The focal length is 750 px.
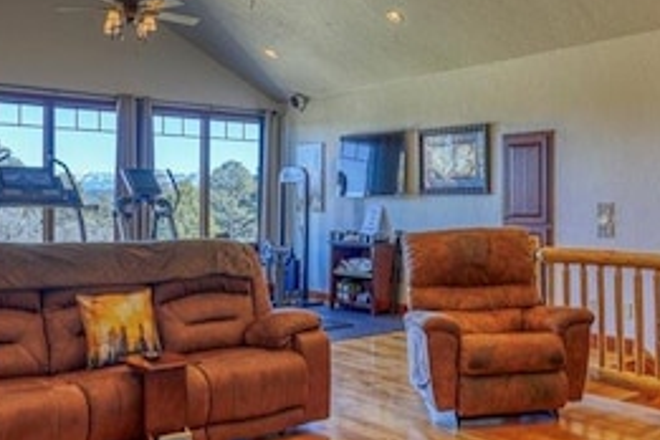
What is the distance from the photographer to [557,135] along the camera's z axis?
7202mm

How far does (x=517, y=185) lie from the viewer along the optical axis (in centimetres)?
762

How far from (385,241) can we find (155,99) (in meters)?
3.48

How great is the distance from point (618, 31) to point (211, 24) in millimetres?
5051

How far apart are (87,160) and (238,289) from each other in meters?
5.40

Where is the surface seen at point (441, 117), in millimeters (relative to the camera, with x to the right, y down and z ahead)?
(1320, -1197, 8491)

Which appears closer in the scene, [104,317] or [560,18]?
[104,317]

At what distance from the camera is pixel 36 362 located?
3.99 m

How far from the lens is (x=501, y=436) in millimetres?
4281

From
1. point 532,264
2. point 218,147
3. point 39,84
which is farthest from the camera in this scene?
point 218,147

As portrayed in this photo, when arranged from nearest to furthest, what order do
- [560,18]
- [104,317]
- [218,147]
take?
[104,317], [560,18], [218,147]

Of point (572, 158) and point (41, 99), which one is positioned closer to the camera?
point (572, 158)

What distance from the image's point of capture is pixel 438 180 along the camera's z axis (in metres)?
8.55

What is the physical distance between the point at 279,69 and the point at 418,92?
207cm

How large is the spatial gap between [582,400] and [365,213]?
16.7ft

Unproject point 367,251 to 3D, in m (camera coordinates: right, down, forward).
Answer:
(0.52, 0.37, 9.30)

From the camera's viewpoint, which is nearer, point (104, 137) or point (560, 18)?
point (560, 18)

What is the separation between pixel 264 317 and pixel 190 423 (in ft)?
2.67

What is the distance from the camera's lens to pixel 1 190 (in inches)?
276

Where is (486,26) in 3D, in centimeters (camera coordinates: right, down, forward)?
(157, -192, 716)

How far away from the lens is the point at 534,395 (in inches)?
175

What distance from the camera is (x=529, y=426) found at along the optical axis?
14.5 feet

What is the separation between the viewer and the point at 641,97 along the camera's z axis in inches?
254
